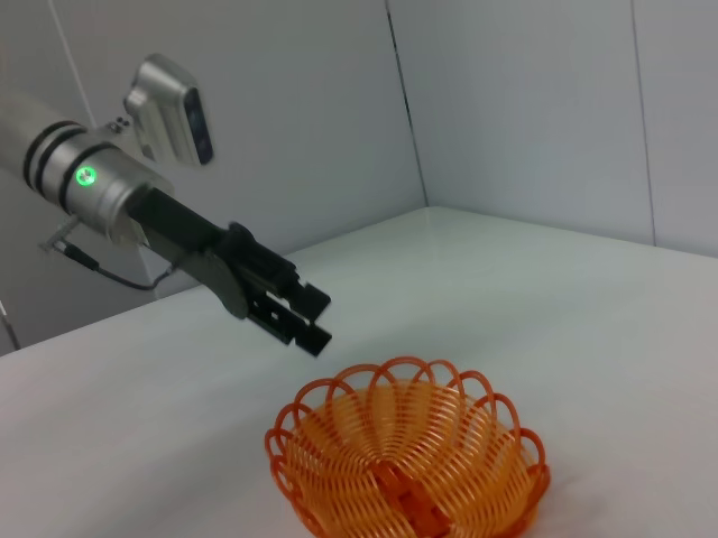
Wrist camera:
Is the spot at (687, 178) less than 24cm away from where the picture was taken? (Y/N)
N

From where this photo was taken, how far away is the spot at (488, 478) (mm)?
~345mm

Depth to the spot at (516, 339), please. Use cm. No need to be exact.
~50cm

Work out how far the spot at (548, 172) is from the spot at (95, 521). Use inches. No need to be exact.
~21in

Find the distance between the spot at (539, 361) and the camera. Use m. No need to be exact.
~0.46m

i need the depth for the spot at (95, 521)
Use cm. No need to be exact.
~40cm

